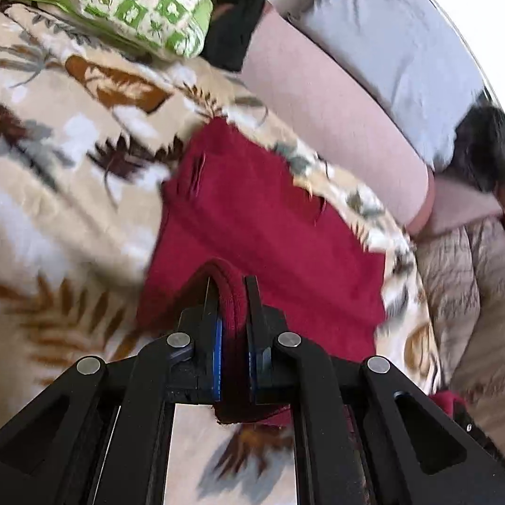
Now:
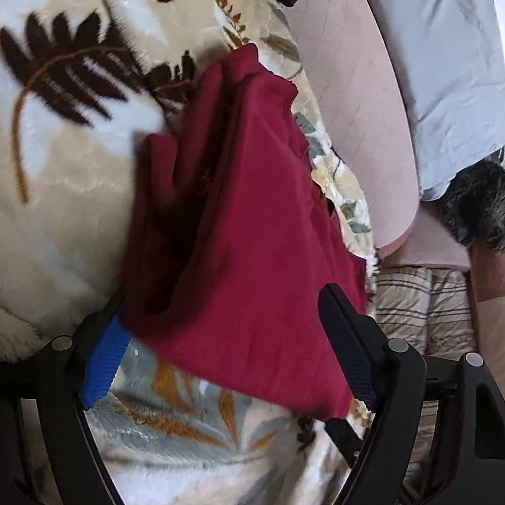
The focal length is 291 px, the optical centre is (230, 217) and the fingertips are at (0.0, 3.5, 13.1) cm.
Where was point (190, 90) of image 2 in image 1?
[181, 155]
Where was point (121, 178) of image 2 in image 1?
[154, 199]
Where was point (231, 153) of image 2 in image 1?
[201, 186]
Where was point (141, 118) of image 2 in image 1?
[158, 174]
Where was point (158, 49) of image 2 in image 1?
[156, 142]
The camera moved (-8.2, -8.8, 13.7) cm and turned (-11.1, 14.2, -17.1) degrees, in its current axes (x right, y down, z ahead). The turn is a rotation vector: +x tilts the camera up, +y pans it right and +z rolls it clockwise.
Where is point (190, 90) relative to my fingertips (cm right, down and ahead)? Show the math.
In image 1: (181, 155)
Lens distortion: large, but it mostly cancels out here
Without the rotation = (181, 155) rotated by (11.1, -14.2, 17.1) degrees = (130, 61)
Shift in x = 130 - 190 = -60 px
Pixels from centre = 130 - 230 = -100 px
Depth = (focal length × move right - pixels from centre × move ahead) / shift = (291 × (-8.2) - (-100) × 13.7) / (-60) = (-2386.2 - (-1370)) / (-60) = -1016.2 / (-60) = 16.9 cm
Right of the camera ≈ -2.5 cm
Down from the camera ≈ -7.9 cm
Offset = (right, down, depth) - fingertips = (-2.5, -7.9, 16.9) - (0.0, 3.5, 13.1) = (-2.5, -11.4, 3.8) cm
Between the fingers? no
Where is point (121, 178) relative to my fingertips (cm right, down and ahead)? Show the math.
In image 1: (154, 199)
Lens distortion: small
Without the rotation = (154, 199) rotated by (11.1, -14.2, 17.1) degrees = (85, 100)
Shift in y = 100 - 178 = -78 px
Pixels from centre = 100 - 217 = -117 px
Depth = (focal length × move down - pixels from centre × move ahead) / shift = (291 × (-8.8) - (-117) × 13.7) / (-78) = (-2560.8 - (-1602.9)) / (-78) = -957.9 / (-78) = 12.3 cm
Right of the camera ≈ -4.9 cm
Down from the camera ≈ -1.7 cm
Offset = (right, down, depth) - fingertips = (-4.9, -1.7, 12.3) - (0.0, 3.5, 13.1) = (-4.9, -5.2, -0.8) cm
Between the fingers? no
